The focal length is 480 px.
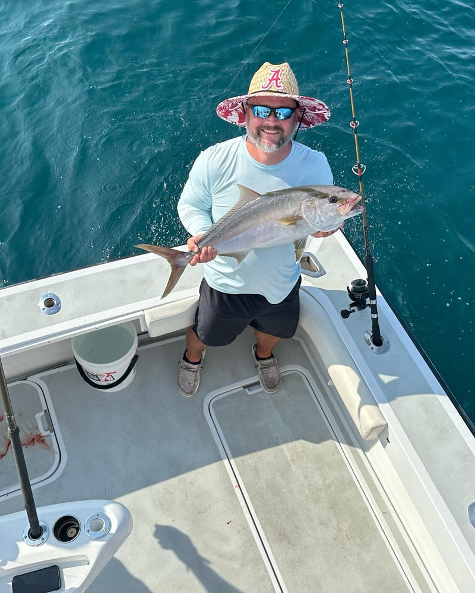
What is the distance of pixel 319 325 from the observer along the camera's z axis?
312 cm

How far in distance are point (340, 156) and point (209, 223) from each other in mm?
3578

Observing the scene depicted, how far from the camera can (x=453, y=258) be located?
4891mm

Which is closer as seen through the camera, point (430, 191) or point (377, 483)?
point (377, 483)

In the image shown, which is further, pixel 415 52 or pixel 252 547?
pixel 415 52

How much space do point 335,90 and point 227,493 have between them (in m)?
5.25

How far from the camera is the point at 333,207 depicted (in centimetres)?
220

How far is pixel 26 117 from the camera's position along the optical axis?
606 cm

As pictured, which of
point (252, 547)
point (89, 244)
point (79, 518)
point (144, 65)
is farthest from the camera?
point (144, 65)

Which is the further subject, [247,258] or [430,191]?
[430,191]

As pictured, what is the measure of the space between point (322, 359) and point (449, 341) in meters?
1.81

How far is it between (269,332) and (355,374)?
605mm

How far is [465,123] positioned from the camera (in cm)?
598

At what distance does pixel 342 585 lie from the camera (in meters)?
2.71

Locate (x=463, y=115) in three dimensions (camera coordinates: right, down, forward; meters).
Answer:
(2.87, -2.30, 6.08)

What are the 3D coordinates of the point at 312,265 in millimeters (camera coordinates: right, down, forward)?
(534, -217, 3402)

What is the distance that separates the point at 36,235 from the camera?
5090 mm

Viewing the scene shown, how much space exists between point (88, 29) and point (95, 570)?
7.19 metres

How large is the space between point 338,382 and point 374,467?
60 centimetres

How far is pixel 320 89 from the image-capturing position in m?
6.22

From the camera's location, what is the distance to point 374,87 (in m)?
6.32

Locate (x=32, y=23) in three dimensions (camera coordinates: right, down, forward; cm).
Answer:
(-308, -412, 721)

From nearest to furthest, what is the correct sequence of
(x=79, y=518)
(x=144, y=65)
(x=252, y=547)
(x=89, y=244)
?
(x=79, y=518) → (x=252, y=547) → (x=89, y=244) → (x=144, y=65)
